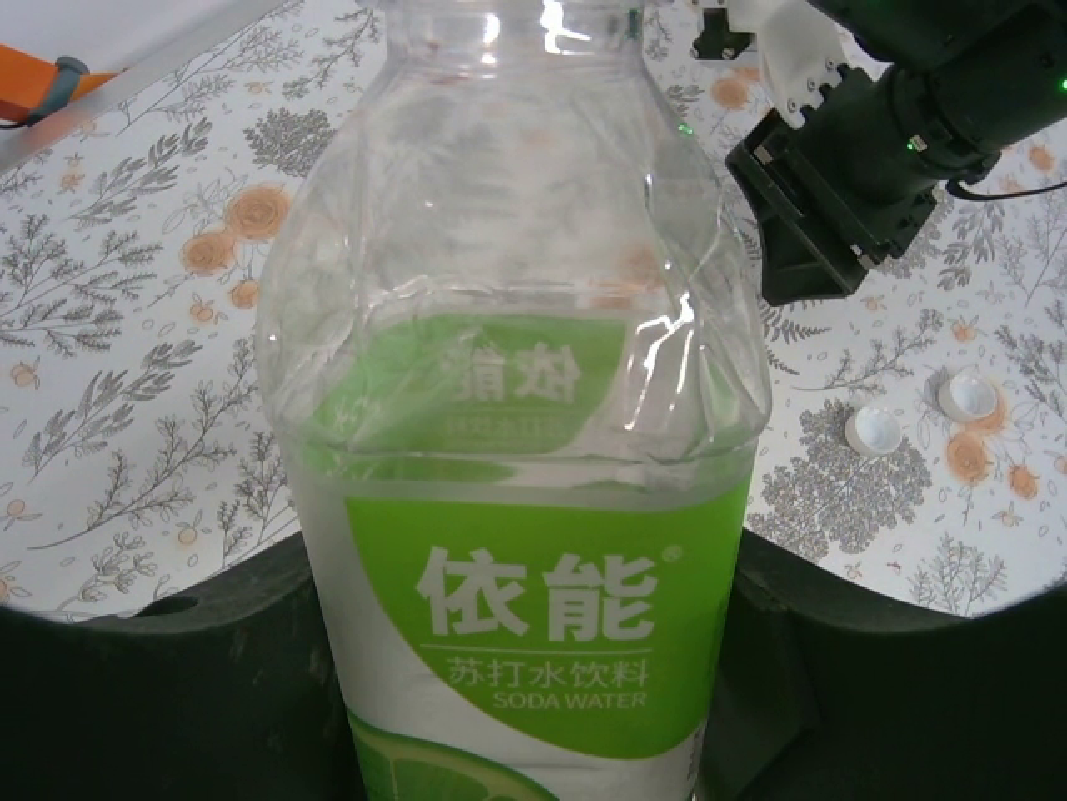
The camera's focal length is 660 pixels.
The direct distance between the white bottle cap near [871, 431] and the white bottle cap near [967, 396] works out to 76 millimeters.
